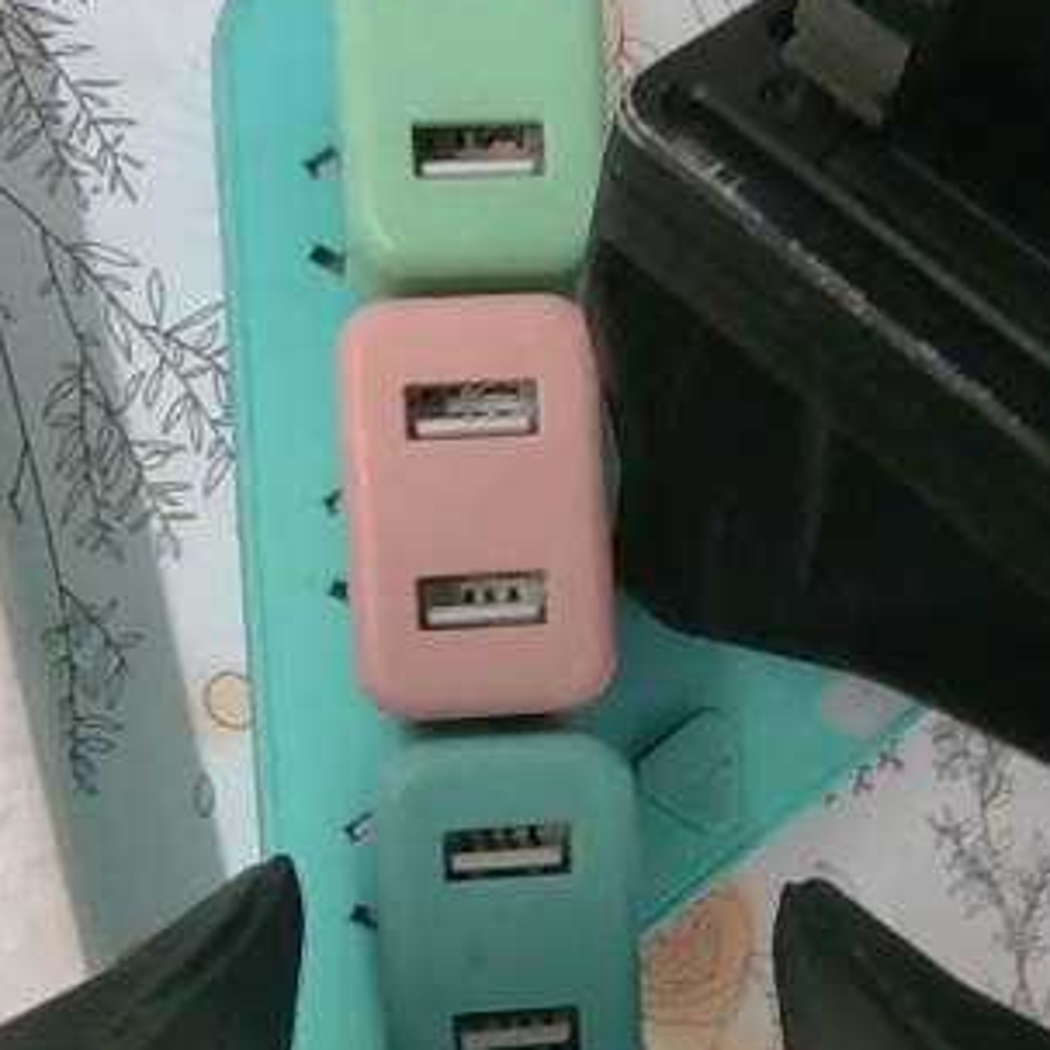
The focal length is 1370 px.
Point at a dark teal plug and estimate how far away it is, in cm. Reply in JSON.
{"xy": [511, 906], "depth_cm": 13.5}
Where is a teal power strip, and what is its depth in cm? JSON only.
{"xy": [739, 736], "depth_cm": 18.0}
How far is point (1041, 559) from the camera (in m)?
0.093
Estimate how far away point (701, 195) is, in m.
0.095
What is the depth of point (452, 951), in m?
0.135
